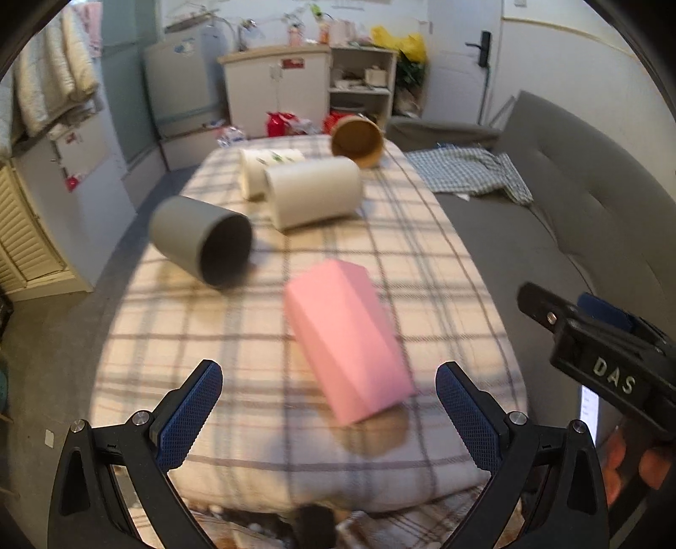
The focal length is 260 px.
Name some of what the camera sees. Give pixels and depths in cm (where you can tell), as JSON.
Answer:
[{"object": "plaid cloth", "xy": [190, 338], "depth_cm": 20.1}, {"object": "patterned cup", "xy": [271, 163]}]

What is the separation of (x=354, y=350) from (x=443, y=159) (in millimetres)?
958

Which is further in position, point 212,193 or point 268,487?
point 212,193

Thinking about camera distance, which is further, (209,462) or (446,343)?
(446,343)

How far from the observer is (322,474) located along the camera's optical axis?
5.42 inches

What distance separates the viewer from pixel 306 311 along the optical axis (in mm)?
159

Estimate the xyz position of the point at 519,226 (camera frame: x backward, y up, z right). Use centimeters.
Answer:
(-66.1, 20.6, 62.1)

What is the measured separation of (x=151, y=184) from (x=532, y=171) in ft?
7.15

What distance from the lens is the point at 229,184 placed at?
14.40 inches

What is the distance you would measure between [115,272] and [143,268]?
106.5cm

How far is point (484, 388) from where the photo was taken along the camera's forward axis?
173 mm

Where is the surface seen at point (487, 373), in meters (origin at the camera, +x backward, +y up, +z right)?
(-0.181, -0.071, 0.134)

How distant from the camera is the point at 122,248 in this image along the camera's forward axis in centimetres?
104.7

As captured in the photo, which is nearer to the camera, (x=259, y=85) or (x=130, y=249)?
(x=130, y=249)

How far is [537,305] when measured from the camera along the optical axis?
11.0 centimetres

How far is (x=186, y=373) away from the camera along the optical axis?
18.0cm

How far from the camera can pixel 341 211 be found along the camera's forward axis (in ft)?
0.94

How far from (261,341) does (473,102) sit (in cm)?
168.7
